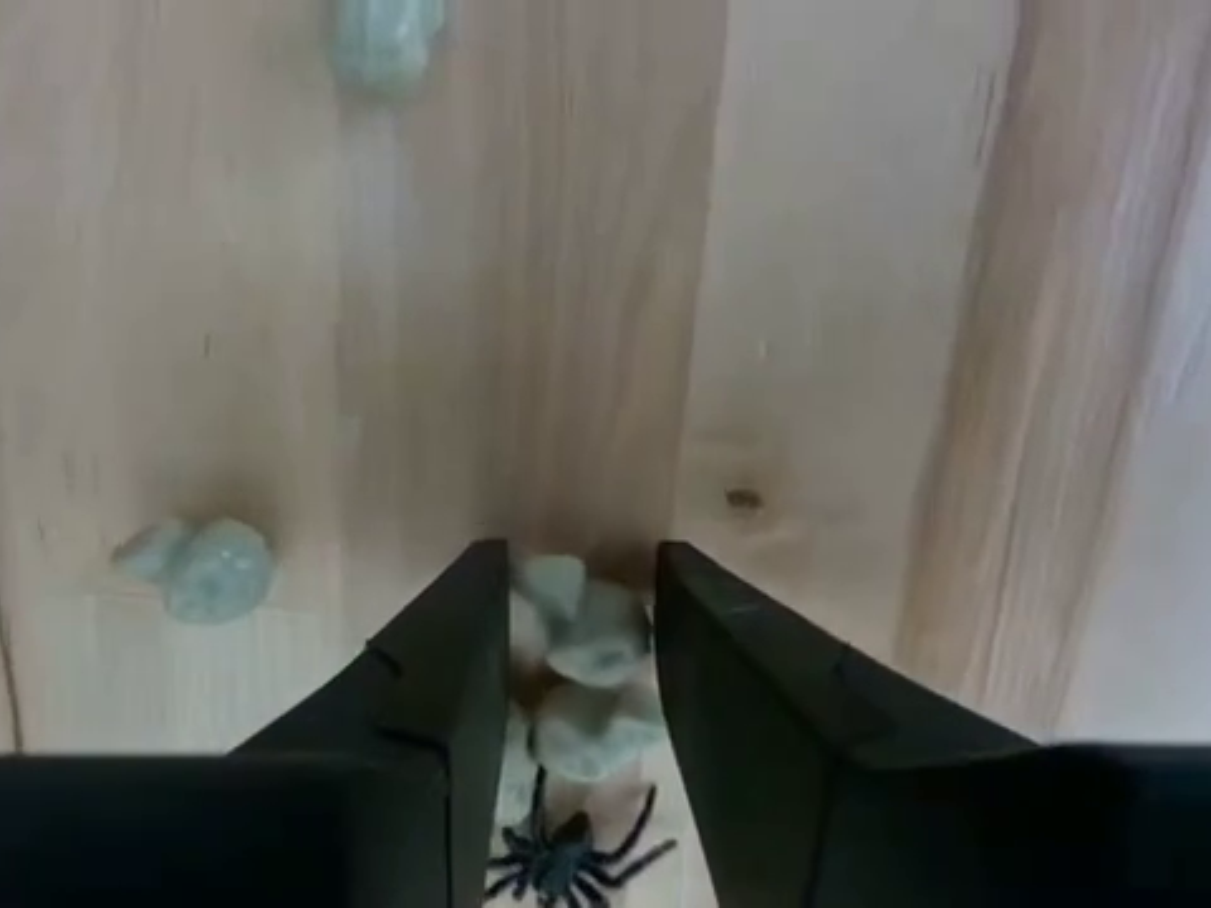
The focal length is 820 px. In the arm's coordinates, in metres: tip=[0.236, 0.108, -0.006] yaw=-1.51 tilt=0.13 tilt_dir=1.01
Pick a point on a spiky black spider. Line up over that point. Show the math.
Spiky black spider: at (556, 866)
Where the gripper would land: (599, 586)
Offset right in the picture ~ -0.005 m
Offset up in the picture ~ -0.044 m
Picture right, in the arm's axes = (cos(yaw), sin(yaw)) = (cos(-1.51), sin(-1.51)) = (0.061, -0.998)
Picture up, in the arm's axes = (-sin(yaw), cos(yaw)) = (0.998, 0.061)
Move = offset right * picture right + offset up * picture up = -0.005 * (0.061, -0.998) + (-0.044) * (0.998, 0.061) = (-0.044, 0.002) m
Goal = tip + move = (0.236, 0.108) + (-0.044, 0.002) = (0.192, 0.110) m
Distance to move = sqrt((-0.044)**2 + 0.002**2) = 0.044 m
Already lined up (within 0.02 m)? 0.044 >= 0.02, so no
